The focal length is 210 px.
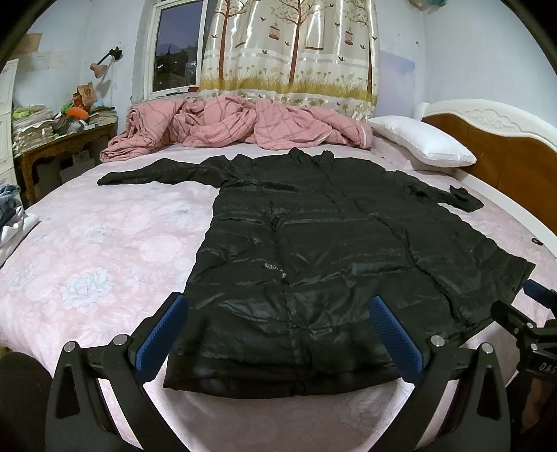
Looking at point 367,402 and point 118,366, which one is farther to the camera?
point 367,402

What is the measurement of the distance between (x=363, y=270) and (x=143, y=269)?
25.8 centimetres

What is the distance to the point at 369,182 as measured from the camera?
501 millimetres

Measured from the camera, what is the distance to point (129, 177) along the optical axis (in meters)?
0.498

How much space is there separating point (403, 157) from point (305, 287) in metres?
1.034

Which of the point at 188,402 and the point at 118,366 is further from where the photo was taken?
the point at 188,402

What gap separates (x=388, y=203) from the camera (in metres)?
0.395

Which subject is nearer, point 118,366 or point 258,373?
point 118,366

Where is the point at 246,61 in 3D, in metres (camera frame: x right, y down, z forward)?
(-0.187, -1.053, 1.006)

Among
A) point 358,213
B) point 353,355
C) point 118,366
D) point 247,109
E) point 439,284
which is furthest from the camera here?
point 247,109

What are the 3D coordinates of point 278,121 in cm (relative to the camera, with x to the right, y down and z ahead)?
(0.9, -58.4, 102.7)

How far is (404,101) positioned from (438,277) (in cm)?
158.9

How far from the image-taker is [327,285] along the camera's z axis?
0.635 feet

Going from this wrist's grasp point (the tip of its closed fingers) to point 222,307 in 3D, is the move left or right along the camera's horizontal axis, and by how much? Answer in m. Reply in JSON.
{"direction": "left", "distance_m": 0.043}

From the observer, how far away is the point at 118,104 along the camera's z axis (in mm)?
1095

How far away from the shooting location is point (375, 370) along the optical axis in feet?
0.422

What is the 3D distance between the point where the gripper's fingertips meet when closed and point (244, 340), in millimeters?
50

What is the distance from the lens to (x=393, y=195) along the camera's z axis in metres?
0.438

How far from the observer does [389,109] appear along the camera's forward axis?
1.201m

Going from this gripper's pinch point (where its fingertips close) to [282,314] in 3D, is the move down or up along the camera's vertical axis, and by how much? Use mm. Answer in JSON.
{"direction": "down", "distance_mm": 32}

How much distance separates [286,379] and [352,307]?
3.52 inches

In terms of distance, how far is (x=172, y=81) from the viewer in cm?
121.1

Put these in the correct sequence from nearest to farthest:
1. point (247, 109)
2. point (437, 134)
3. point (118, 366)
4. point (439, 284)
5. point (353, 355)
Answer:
point (118, 366) → point (353, 355) → point (439, 284) → point (437, 134) → point (247, 109)

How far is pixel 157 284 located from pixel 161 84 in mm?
1771

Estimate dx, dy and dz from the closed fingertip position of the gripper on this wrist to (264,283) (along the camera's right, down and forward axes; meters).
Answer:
(-0.011, 0.014, 0.067)

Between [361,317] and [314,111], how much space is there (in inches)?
47.94

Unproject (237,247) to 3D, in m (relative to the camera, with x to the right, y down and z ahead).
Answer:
(-0.047, 0.019, 0.257)
